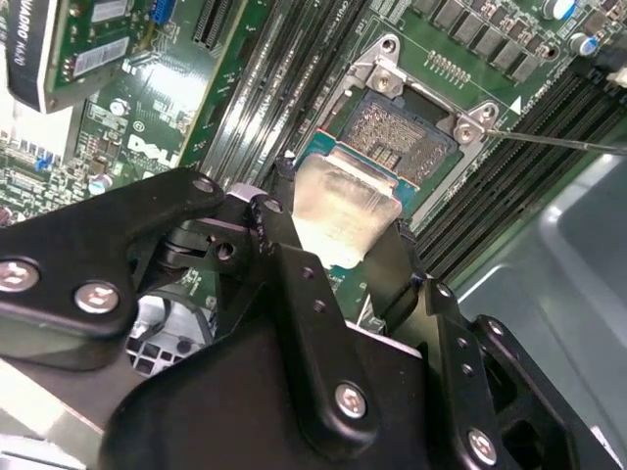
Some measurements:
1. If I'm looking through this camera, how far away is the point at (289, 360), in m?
0.069 meters
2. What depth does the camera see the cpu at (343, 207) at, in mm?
145 millimeters
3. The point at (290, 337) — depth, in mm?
71 millimeters
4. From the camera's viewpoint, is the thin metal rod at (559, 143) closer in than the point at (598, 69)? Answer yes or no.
No
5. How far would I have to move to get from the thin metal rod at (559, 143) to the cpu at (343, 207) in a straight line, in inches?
4.5 inches
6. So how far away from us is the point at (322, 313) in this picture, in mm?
77 millimeters
